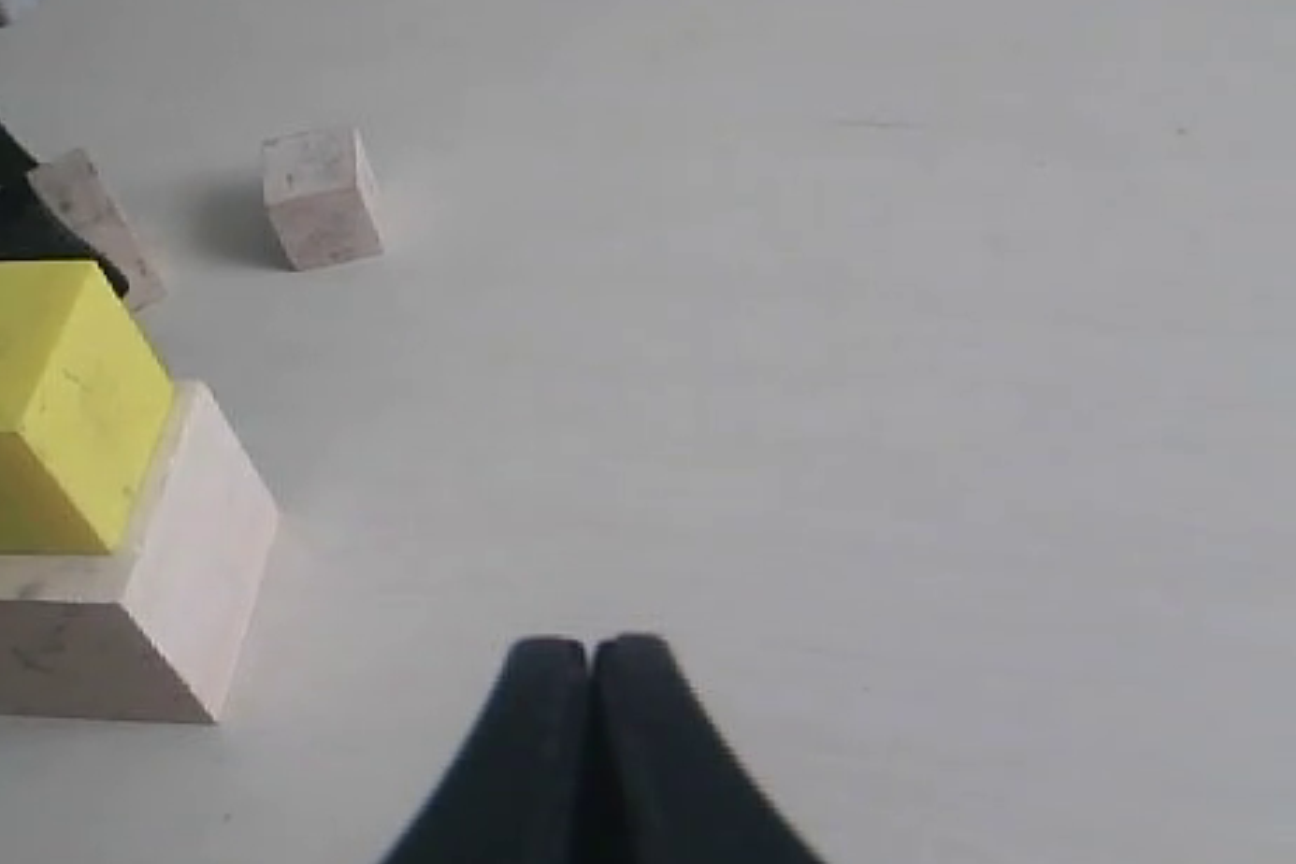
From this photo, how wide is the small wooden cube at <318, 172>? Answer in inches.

~1.7 in

